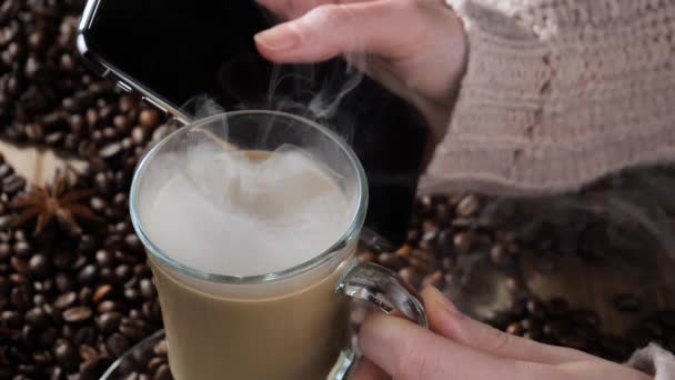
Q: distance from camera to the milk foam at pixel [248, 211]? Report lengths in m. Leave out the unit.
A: 0.357
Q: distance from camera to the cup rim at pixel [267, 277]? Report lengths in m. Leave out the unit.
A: 0.326
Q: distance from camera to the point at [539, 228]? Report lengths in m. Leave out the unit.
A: 0.522
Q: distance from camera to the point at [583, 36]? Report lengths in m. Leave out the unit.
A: 0.465
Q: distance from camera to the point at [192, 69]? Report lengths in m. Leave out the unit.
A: 0.400
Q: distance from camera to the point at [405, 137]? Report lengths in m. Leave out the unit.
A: 0.458
